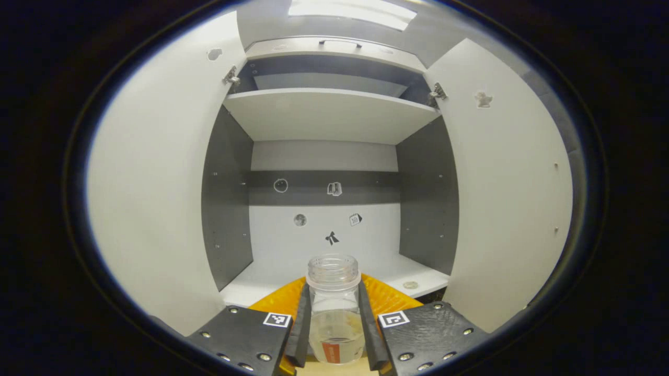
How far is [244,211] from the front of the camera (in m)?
0.432

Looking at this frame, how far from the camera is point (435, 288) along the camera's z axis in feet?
0.838

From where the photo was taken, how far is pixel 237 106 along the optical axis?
0.923 ft

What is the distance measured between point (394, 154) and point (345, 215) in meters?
0.309

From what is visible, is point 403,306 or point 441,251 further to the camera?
point 441,251

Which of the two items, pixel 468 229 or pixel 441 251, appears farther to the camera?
pixel 441 251

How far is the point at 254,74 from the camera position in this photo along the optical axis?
32.5cm

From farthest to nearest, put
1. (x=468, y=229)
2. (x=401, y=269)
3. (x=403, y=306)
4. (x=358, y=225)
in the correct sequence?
(x=358, y=225) → (x=401, y=269) → (x=468, y=229) → (x=403, y=306)

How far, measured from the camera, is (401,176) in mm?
547

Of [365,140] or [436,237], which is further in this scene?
[365,140]

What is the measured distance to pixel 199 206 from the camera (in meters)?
0.199

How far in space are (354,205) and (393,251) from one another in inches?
9.67

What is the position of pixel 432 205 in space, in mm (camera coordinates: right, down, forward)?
(258, 44, 384)

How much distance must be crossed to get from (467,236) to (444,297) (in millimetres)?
192

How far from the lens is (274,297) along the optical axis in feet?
0.318

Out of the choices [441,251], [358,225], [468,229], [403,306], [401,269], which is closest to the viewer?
[403,306]

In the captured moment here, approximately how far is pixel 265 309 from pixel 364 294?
73mm

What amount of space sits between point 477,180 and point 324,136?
0.437 metres

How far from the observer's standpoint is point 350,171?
0.540m

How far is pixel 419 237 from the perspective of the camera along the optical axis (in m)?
0.435

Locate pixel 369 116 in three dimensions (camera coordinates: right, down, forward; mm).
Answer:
(86, -208, 371)

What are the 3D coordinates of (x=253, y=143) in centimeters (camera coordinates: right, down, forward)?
(-27.0, -18.0, 49.3)

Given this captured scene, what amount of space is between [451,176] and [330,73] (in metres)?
0.444
